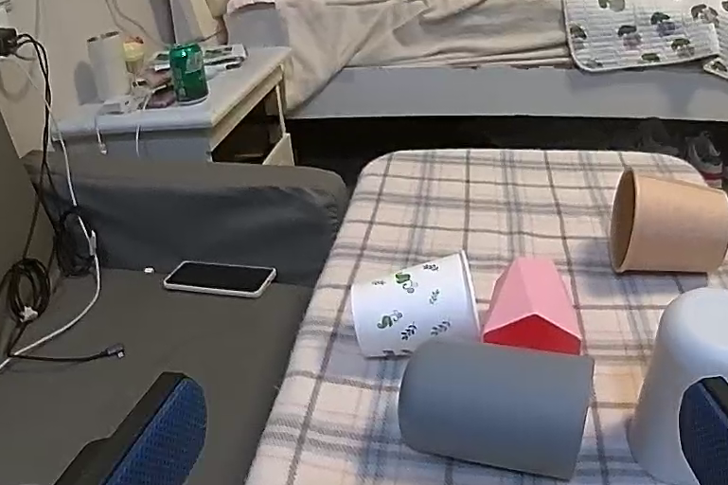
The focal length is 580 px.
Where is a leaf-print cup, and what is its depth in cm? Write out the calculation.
Location: (417, 303)
Endpoints: (353, 320), (473, 294)
Span in pixels = sqrt((473 - 353)**2 + (320 - 294)**2) = 123 px
Physical span ~ 8.1 cm
Distance from the camera = focal length * physical span / span in pixels = 580 * 8.1 / 123 = 38.2 cm
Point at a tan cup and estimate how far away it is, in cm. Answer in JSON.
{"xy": [664, 226], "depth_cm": 43.5}
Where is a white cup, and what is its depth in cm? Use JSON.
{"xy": [711, 333], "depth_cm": 26.8}
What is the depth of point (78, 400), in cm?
59.4
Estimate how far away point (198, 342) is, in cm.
69.9
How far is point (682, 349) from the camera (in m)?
0.268
